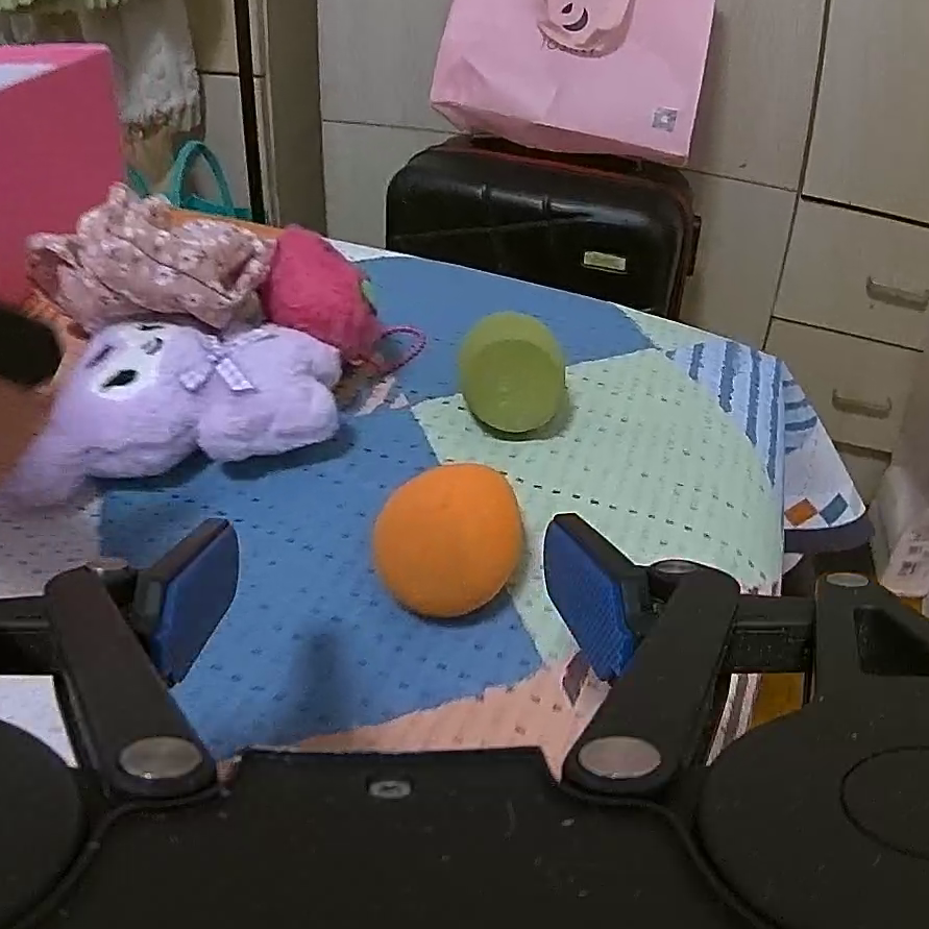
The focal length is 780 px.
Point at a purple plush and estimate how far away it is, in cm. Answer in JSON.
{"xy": [153, 394], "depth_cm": 25.1}
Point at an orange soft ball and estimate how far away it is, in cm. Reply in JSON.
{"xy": [449, 531], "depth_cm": 20.3}
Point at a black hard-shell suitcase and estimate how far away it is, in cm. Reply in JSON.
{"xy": [611, 230], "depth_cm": 82.1}
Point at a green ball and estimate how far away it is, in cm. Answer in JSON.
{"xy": [513, 366], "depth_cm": 27.3}
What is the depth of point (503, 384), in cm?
27.5
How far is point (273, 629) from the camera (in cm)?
21.0
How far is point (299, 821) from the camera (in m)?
0.051
